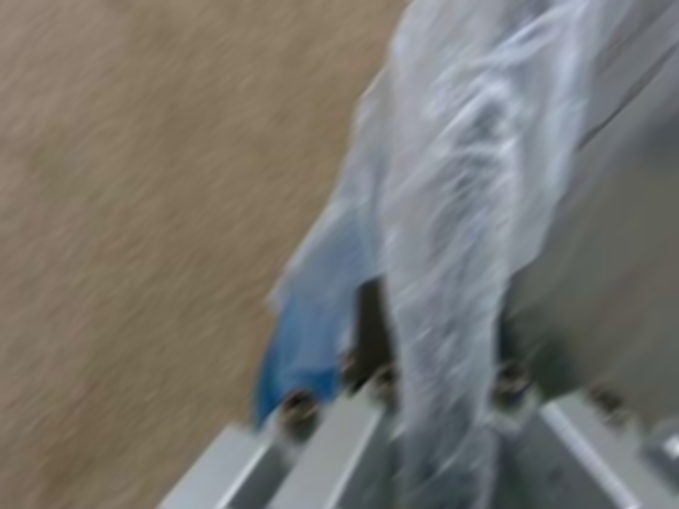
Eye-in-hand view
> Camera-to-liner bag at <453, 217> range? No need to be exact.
Roughly 0.10 m
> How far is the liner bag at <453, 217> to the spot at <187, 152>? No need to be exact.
Roughly 0.39 m
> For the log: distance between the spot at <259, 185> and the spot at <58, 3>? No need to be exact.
Roughly 0.26 m
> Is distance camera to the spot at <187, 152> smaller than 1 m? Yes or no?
Yes
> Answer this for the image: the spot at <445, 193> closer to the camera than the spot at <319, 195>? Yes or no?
Yes
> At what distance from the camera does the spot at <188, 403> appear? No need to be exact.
Roughly 0.37 m
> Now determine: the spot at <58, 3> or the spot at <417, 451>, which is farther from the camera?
The spot at <58, 3>
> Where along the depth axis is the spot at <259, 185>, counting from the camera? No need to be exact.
Roughly 0.44 m
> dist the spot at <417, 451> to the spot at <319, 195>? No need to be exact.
Roughly 0.36 m
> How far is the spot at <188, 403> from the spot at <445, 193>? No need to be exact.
Roughly 0.33 m
